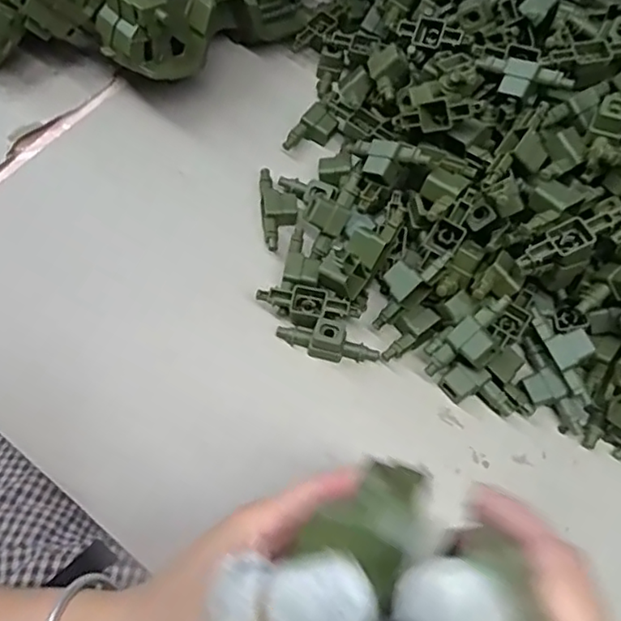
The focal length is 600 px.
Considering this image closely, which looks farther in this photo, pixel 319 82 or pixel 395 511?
pixel 319 82

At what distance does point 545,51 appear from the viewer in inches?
16.10

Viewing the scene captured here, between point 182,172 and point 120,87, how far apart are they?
0.106m

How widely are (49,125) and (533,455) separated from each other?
435mm

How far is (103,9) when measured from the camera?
0.440 m

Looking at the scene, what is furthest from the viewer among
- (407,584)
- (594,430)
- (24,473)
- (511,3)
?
(24,473)

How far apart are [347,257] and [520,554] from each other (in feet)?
0.675

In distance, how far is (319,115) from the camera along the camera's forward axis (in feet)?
1.545

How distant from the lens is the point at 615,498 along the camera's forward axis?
0.373m

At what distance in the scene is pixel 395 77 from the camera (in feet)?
1.481

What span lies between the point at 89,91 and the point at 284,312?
10.41 inches

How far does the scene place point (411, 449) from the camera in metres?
0.384

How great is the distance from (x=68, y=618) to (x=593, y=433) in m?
0.316

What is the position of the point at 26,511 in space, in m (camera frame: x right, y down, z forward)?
(-0.272, 0.192, 0.574)

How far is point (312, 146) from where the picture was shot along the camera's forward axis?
47.9cm

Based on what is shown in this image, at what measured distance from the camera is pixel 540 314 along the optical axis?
1.281 ft

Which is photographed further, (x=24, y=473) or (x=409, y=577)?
(x=24, y=473)

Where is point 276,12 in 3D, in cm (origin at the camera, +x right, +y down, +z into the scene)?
(-2.8, -24.7, 49.8)

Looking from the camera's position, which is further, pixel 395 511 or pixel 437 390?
pixel 437 390

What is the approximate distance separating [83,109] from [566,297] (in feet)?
1.304

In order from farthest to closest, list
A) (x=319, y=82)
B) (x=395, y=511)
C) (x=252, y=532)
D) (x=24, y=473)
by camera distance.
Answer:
(x=24, y=473), (x=319, y=82), (x=252, y=532), (x=395, y=511)

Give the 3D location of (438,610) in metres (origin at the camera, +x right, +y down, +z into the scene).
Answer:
(0.040, 0.094, 0.189)

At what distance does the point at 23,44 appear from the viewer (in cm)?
50.2
